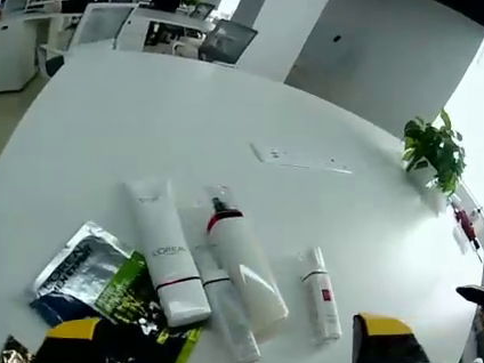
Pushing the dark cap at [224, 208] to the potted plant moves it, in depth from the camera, farther
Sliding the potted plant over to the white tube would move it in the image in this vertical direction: down.
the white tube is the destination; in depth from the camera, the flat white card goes closer
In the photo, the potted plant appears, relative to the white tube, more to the right.
